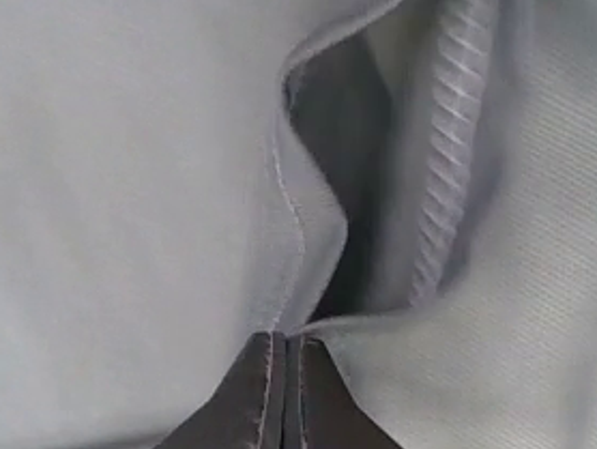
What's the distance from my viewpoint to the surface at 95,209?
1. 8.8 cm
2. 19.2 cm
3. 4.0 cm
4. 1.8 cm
2
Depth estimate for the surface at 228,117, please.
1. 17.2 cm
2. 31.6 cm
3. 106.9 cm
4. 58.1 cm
1
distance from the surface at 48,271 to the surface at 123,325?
2.2 cm
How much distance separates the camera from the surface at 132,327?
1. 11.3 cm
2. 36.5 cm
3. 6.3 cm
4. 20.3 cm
4
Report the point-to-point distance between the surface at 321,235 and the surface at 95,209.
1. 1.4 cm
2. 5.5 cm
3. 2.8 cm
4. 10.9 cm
2
